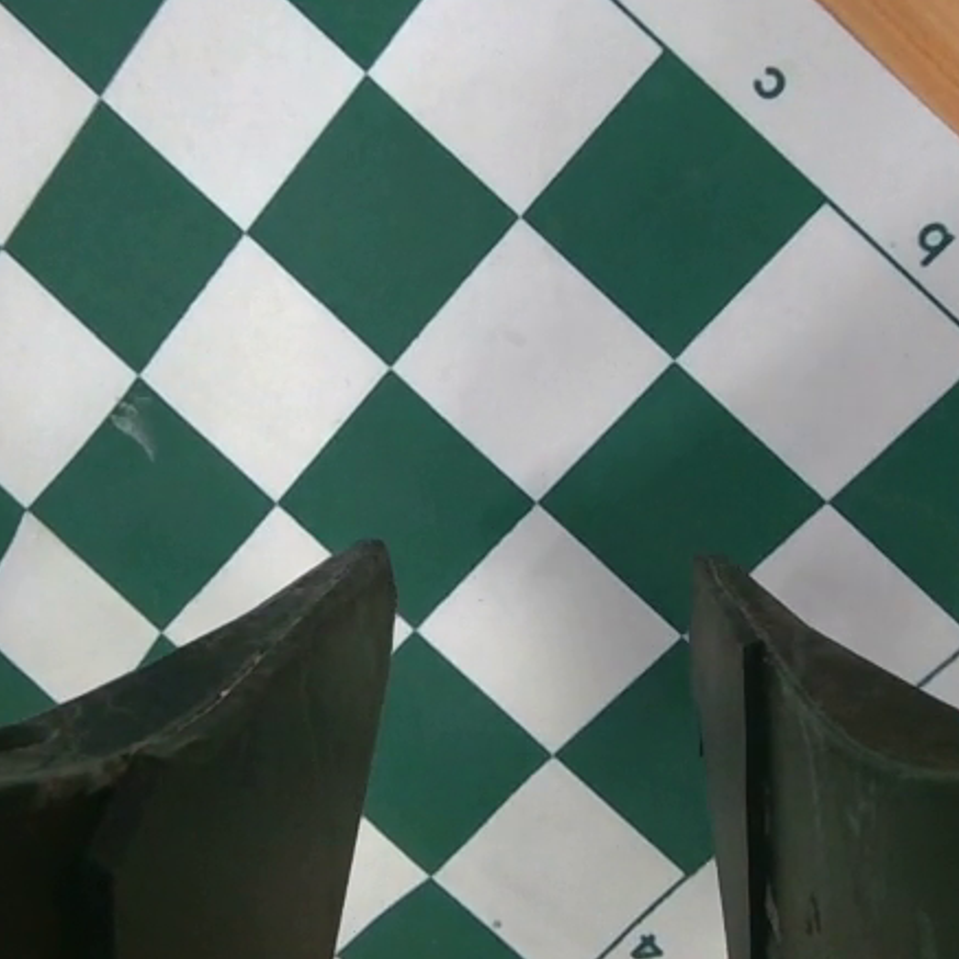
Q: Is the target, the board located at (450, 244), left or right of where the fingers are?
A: left
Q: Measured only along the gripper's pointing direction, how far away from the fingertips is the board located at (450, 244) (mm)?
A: 53 mm
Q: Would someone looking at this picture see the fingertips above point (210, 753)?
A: yes
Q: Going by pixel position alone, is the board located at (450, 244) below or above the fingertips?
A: above
